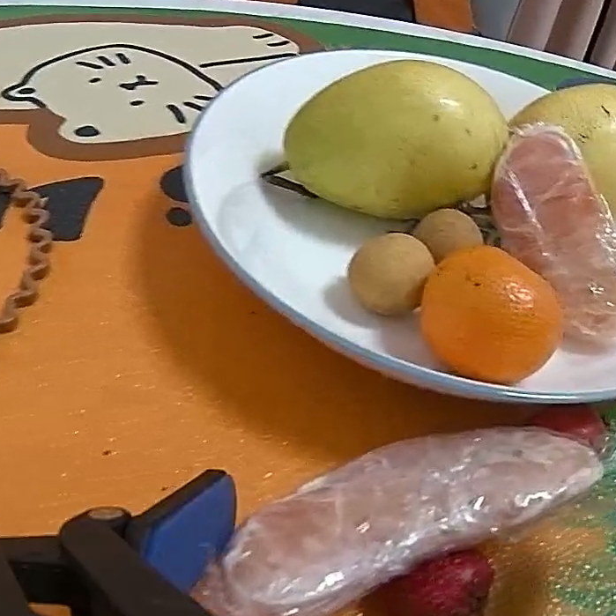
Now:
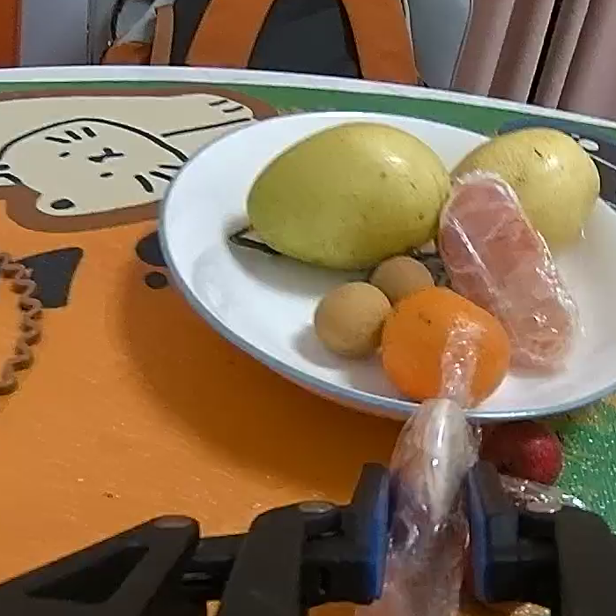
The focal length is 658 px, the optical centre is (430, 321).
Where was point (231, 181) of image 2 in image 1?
[268, 116]
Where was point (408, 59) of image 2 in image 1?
[465, 8]
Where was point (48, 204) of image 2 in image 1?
[72, 131]
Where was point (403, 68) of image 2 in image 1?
[459, 16]
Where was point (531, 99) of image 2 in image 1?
[588, 59]
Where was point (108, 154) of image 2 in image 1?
[141, 82]
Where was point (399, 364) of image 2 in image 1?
[439, 328]
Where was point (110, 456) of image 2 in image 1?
[111, 409]
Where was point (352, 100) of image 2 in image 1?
[405, 42]
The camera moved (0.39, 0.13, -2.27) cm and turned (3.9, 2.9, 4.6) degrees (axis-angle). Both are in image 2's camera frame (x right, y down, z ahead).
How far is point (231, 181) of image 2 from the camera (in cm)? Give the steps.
Same point in image 1: (268, 116)
Lens distortion: too large to triangulate
Depth ≈ 27.2 cm
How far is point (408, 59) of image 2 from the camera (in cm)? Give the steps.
Same point in image 1: (465, 8)
Lens distortion: too large to triangulate
Depth ≈ 69.3 cm
